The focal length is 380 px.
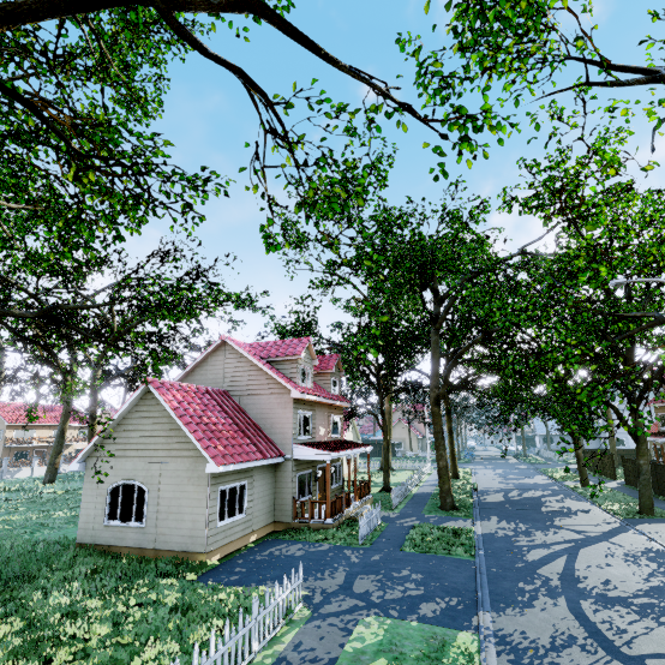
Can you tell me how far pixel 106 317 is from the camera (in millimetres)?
34400

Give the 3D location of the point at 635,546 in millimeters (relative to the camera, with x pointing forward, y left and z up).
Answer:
(14372, -11952, -8485)

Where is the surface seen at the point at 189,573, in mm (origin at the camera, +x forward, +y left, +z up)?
(11833, 4422, -7507)

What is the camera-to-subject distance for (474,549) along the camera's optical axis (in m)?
14.4

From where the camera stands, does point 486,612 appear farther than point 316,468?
No

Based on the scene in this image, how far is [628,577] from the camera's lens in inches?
448

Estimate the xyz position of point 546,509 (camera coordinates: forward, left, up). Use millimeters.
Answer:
(21467, -12469, -10353)

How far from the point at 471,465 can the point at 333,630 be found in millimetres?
46196

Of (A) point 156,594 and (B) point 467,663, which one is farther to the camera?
(A) point 156,594

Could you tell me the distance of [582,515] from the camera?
1978 cm

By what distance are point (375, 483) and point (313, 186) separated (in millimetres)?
30354

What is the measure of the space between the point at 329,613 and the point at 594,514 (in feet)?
59.0

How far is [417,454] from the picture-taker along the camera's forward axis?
66.2m

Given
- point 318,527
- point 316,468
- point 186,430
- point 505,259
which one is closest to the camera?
point 186,430

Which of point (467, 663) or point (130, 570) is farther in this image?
point (130, 570)

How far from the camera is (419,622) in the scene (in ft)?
29.6

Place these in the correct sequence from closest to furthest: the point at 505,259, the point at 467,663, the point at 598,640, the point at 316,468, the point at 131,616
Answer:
1. the point at 467,663
2. the point at 598,640
3. the point at 131,616
4. the point at 316,468
5. the point at 505,259

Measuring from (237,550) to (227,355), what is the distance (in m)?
9.51

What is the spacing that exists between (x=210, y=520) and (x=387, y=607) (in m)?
7.00

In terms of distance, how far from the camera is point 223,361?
20904mm

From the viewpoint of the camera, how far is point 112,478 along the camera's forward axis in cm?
1538

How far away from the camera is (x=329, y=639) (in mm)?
8342

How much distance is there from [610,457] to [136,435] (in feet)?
120
